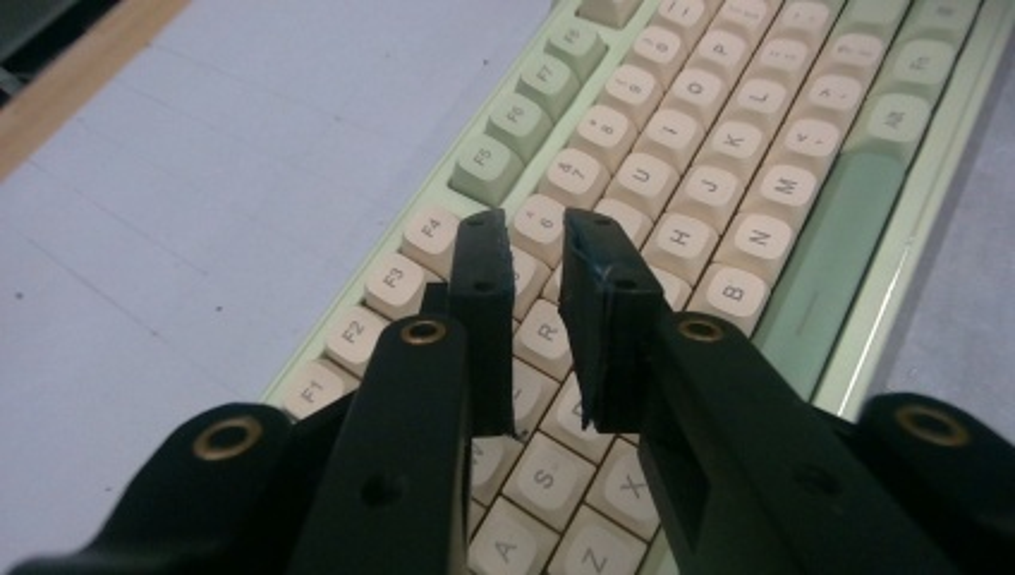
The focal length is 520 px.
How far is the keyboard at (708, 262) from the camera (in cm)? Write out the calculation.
True size ≈ 13.7 cm
Edge pixels: (488, 99), (867, 380)
Size in the image = √((867 - 488)² + (380 - 99)²) = 472 px
Depth = focal length · true size / size in the image = 520 · 13.7 / 472 = 15.1 cm
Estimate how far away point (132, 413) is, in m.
0.193
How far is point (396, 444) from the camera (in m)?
0.058
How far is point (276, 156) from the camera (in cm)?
23.6
